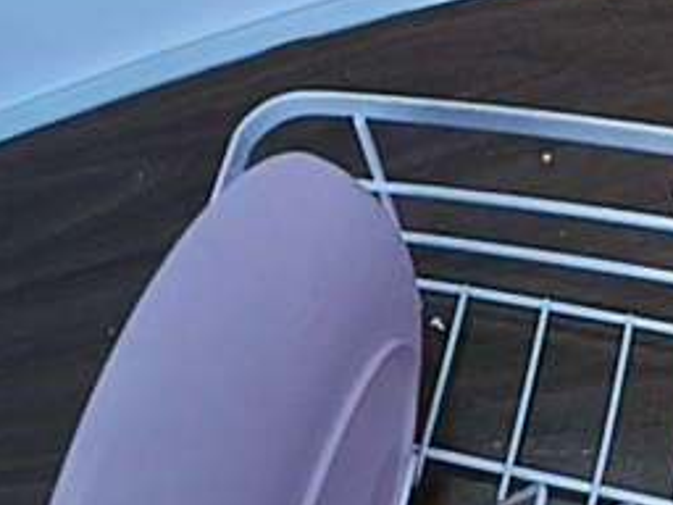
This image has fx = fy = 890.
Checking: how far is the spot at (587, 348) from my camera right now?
0.327 metres
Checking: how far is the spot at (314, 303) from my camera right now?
0.164 metres
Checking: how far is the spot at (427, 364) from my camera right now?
0.341 metres
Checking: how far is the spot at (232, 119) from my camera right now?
0.420 metres
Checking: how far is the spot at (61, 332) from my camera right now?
0.392 metres
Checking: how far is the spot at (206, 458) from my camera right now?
0.138 metres
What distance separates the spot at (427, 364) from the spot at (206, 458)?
0.211 metres
